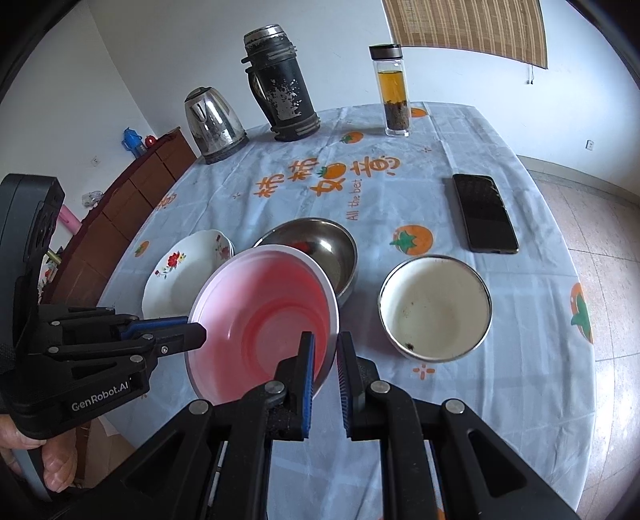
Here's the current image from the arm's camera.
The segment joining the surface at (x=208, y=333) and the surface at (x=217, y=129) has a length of 68.7 cm.
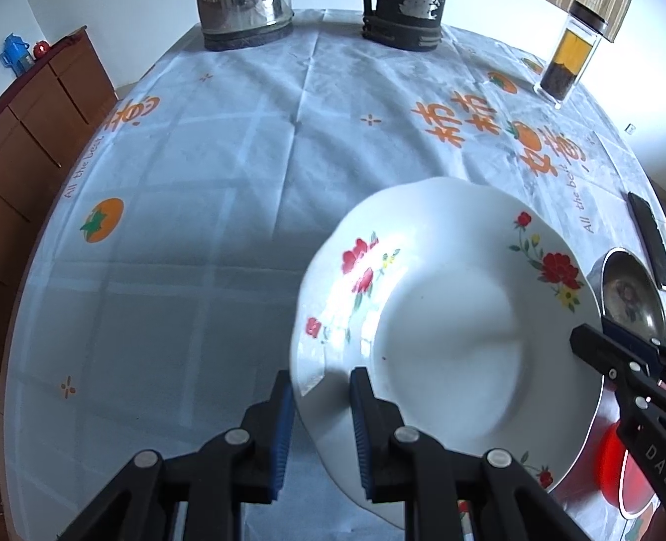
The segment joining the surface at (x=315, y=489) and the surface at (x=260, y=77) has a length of 44.2 cm.
